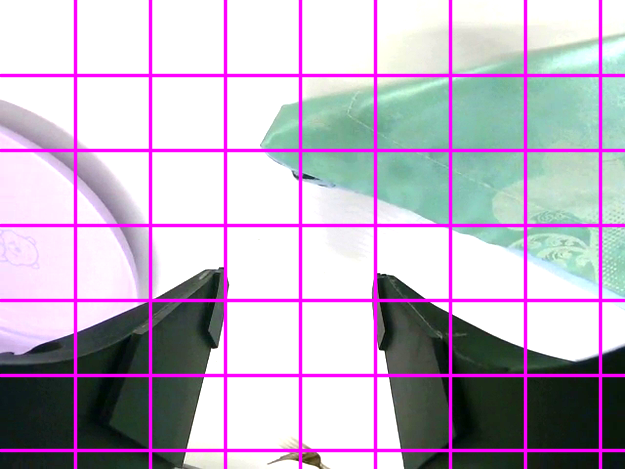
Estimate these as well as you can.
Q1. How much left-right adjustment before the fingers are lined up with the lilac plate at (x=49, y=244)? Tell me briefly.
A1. 0.17 m left, roughly.

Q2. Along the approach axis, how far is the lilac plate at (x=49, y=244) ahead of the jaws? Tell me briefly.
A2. Approximately 0.07 m.

